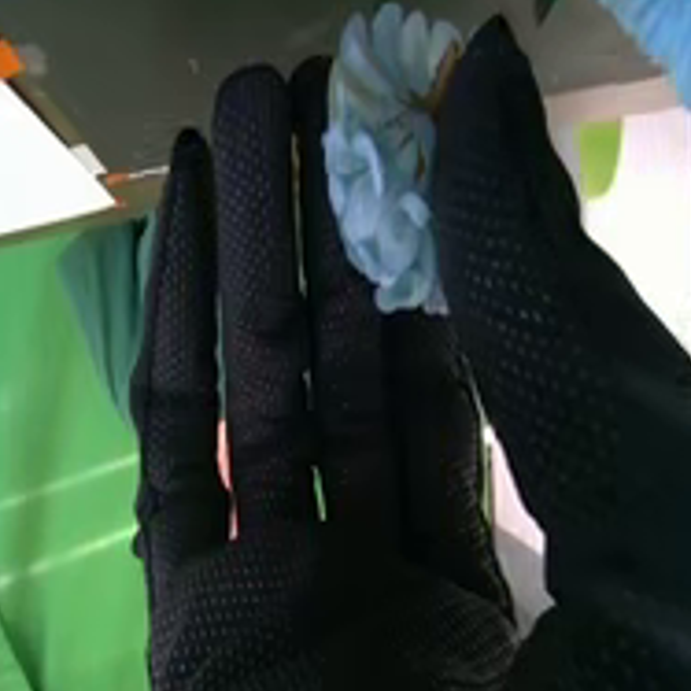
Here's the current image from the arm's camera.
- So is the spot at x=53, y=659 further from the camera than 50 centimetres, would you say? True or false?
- true
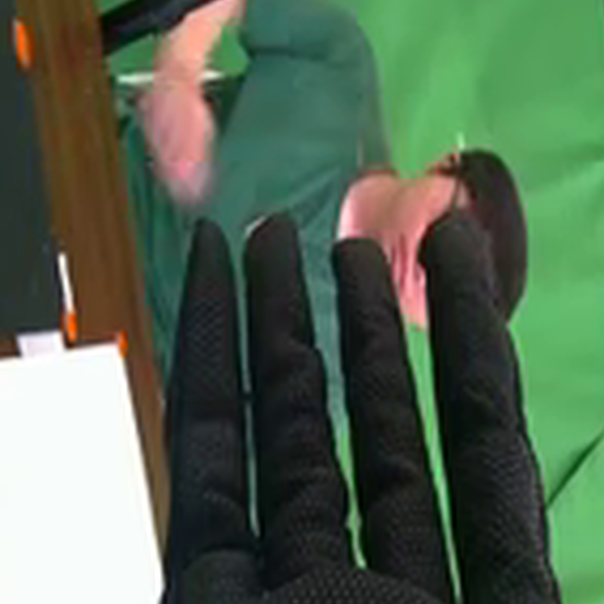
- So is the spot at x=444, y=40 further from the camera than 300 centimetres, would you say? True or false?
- false
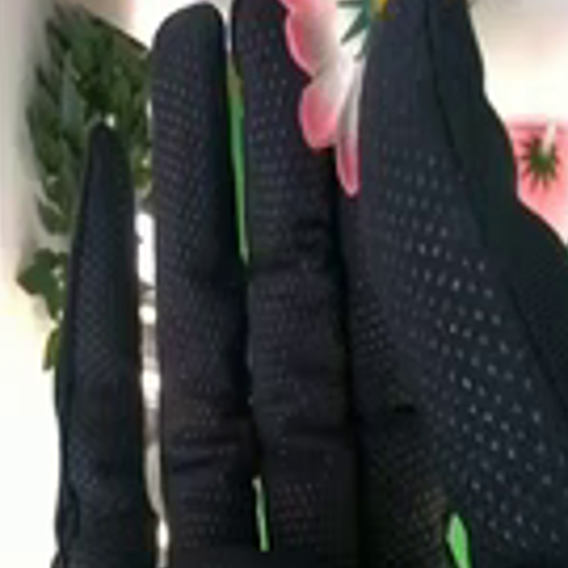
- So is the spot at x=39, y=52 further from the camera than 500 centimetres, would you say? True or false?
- false
